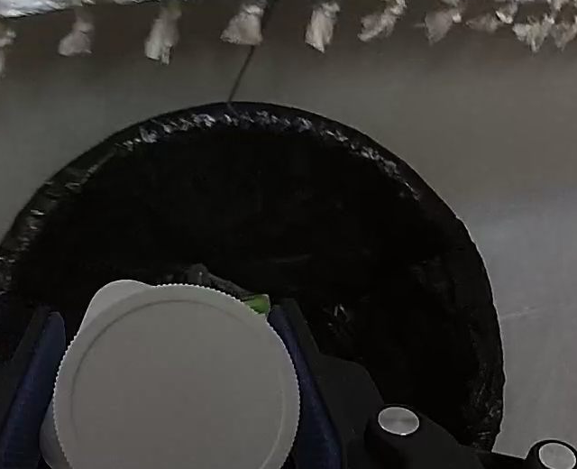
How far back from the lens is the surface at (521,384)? 104.7 cm
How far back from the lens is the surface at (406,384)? 36.3 cm
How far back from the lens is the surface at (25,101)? 25.7 cm
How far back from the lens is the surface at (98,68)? 24.7 cm
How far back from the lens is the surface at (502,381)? 30.0 cm
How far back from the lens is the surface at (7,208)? 42.1 cm
